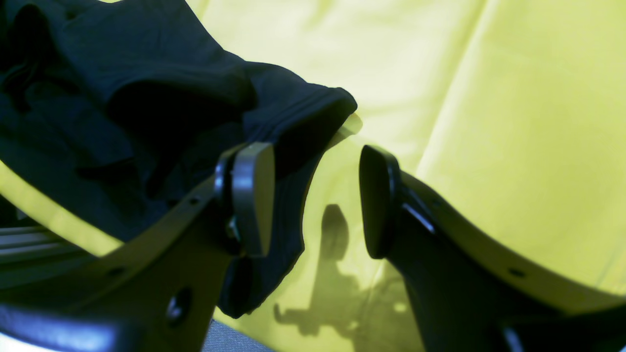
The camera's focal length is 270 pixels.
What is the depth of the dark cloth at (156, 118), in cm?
26.3
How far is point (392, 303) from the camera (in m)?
0.23
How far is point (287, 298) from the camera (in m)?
0.24
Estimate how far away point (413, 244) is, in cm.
8.0
